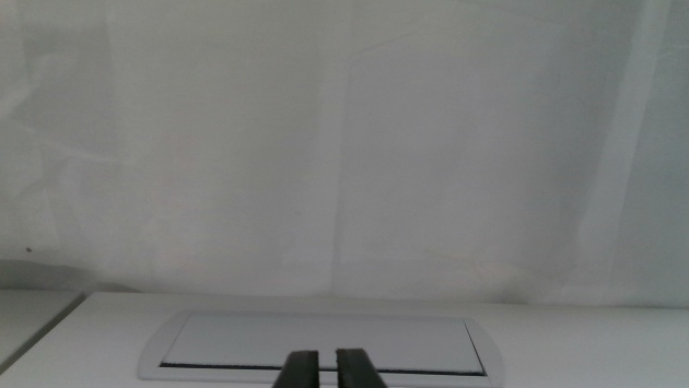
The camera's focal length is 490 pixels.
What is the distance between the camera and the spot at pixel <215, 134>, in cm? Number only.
52.5
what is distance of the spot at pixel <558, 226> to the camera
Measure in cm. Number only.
56.2
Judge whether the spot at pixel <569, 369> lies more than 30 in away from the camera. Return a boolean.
false
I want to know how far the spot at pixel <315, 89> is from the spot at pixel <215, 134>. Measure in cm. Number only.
11.7
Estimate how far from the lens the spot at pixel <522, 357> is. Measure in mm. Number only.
484
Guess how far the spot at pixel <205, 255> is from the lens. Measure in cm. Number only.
57.6
